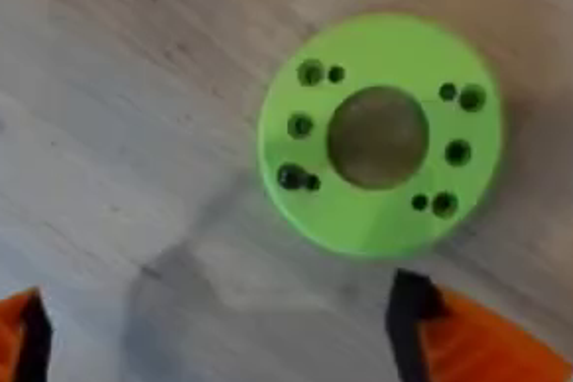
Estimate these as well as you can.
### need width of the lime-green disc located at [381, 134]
Roughly 92 mm

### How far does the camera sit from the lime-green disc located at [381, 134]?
Roughly 288 mm

